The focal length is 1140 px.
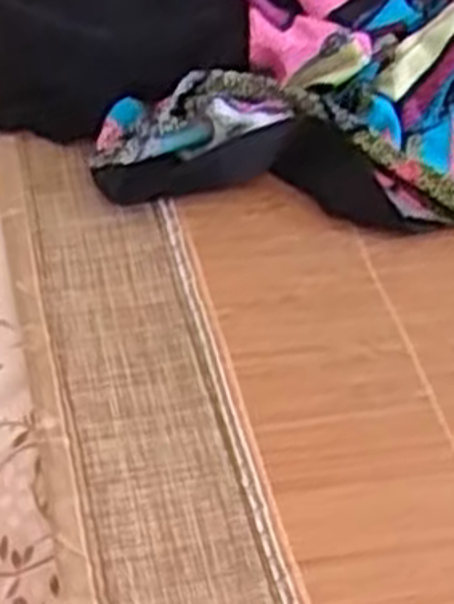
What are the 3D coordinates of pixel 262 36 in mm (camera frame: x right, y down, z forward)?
(13, -97, 426)

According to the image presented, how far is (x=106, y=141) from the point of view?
423 millimetres

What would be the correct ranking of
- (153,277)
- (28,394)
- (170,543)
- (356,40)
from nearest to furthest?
1. (170,543)
2. (28,394)
3. (153,277)
4. (356,40)

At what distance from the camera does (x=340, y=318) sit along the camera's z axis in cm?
38.0

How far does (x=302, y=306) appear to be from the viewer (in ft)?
1.26

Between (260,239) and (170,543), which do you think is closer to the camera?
(170,543)

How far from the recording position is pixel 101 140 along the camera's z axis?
1.381 ft

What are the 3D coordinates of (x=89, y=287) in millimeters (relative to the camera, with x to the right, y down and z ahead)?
(-46, -5, 382)

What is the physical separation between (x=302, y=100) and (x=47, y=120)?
0.10m

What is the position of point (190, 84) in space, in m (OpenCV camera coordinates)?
(-0.013, -0.078, 0.420)

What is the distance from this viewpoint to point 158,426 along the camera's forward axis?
341mm

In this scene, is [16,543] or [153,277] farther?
[153,277]

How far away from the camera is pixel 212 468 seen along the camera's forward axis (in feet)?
1.08

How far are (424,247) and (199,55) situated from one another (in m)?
0.11

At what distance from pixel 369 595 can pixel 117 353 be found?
112 mm

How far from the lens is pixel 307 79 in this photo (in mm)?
434

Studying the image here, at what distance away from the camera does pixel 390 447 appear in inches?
13.47

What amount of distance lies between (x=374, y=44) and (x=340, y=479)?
18.9 centimetres

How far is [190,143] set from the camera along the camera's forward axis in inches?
16.84

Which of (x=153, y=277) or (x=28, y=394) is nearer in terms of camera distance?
(x=28, y=394)

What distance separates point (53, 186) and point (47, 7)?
0.292ft

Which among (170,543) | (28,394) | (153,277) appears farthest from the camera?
(153,277)
